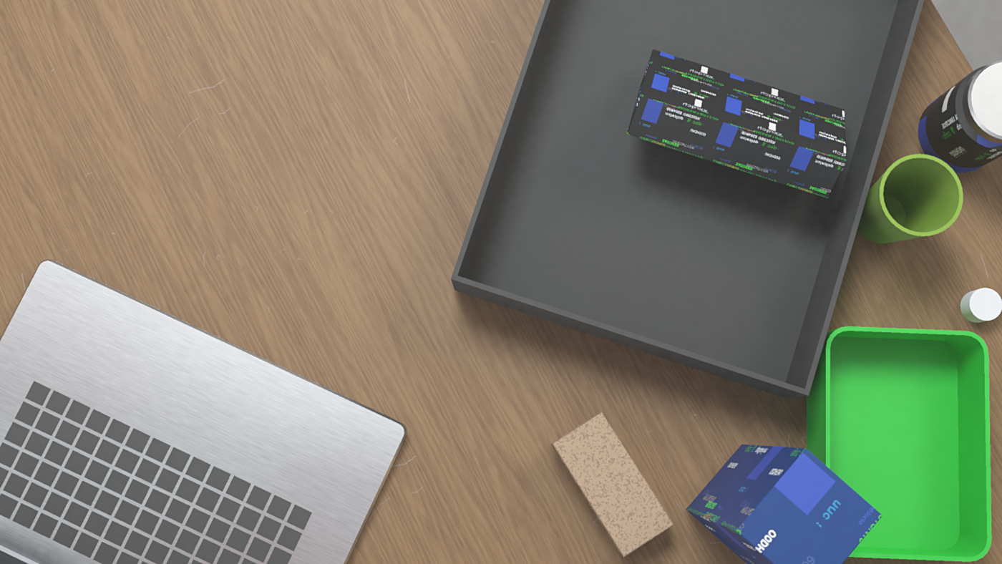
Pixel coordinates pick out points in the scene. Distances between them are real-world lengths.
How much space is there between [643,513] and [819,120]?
0.36m

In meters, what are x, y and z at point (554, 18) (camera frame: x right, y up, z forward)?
(0.048, 0.236, 1.019)

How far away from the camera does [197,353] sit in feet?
3.19

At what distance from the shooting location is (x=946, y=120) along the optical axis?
36.98 inches

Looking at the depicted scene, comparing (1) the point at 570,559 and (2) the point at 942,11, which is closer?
(1) the point at 570,559

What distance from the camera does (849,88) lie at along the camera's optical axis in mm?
1011

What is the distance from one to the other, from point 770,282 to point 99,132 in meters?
0.61

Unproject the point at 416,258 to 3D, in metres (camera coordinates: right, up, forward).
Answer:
(-0.074, 0.020, 0.994)

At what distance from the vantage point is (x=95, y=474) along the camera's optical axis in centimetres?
95.7

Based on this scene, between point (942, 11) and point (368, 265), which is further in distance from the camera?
point (942, 11)

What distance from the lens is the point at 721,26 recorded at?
40.07 inches

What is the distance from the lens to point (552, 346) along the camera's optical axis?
3.228 ft

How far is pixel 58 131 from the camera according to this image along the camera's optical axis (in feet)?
3.31

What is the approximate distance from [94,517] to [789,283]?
624 millimetres

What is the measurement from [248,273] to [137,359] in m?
0.12

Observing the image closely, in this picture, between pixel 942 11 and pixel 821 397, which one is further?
pixel 942 11

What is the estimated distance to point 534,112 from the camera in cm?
100.8
